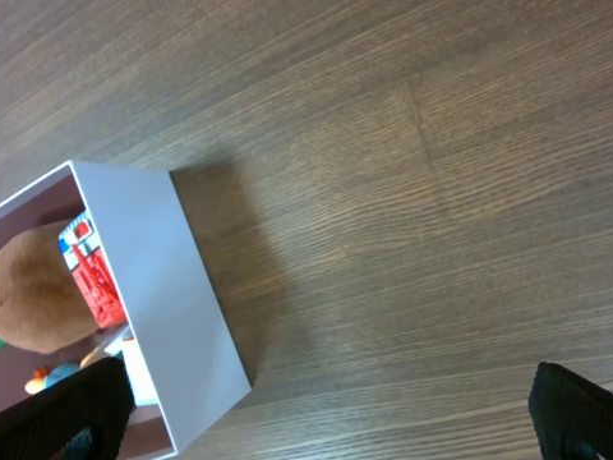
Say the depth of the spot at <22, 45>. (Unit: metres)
Roughly 0.403 metres from the viewpoint.
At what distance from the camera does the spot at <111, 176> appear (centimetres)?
29.1 centimetres, roughly.
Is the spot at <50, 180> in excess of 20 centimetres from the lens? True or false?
True.
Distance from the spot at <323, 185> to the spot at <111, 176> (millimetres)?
Roughly 147 millimetres in a straight line.
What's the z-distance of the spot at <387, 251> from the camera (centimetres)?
Approximately 28.7 centimetres.
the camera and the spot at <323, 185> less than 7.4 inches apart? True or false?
False.
